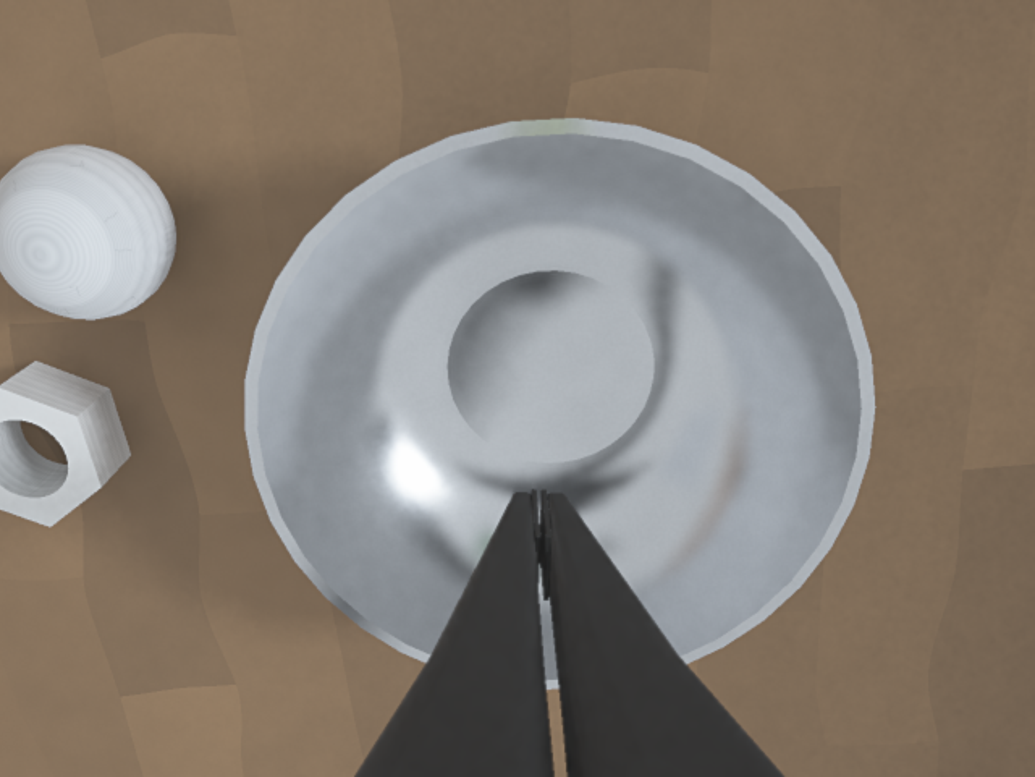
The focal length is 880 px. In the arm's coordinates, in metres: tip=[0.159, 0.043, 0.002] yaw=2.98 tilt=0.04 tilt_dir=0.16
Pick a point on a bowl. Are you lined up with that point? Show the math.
Bowl: pixel (565, 374)
Spot straight below the gripper: (536, 369)
Offset right in the picture ~ 0.008 m
Offset up in the picture ~ -0.002 m
Picture right, in the arm's axes = (cos(yaw), sin(yaw)) = (cos(2.98), sin(2.98)) = (-0.987, 0.161)
Picture up, in the arm's axes = (-sin(yaw), cos(yaw)) = (-0.161, -0.987)
Move = offset right * picture right + offset up * picture up = 0.008 * (-0.987, 0.161) + (-0.002) * (-0.161, -0.987) = (-0.008, 0.003) m
Goal = tip + move = (0.159, 0.043) + (-0.008, 0.003) = (0.151, 0.046) m
Length of the move = sqrt((-0.008)**2 + 0.003**2) = 0.009 m
Lined up (within 0.02 m)? 0.009 < 0.02, so yes
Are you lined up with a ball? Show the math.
Ball: pixel (81, 232)
Spot straight below the gripper: (536, 369)
Offset right in the picture ~ -0.105 m
Offset up in the picture ~ 0.045 m
Picture right, in the arm's axes = (cos(yaw), sin(yaw)) = (cos(2.98), sin(2.98)) = (-0.987, 0.161)
Picture up, in the arm's axes = (-sin(yaw), cos(yaw)) = (-0.161, -0.987)
Move = offset right * picture right + offset up * picture up = -0.105 * (-0.987, 0.161) + 0.045 * (-0.161, -0.987) = (0.096, -0.061) m
Goal = tip + move = (0.159, 0.043) + (0.096, -0.061) = (0.255, -0.018) m
Length of the move = sqrt(0.096**2 + (-0.061)**2) = 0.114 m
Lined up (within 0.02 m)? 0.114 >= 0.02, so no
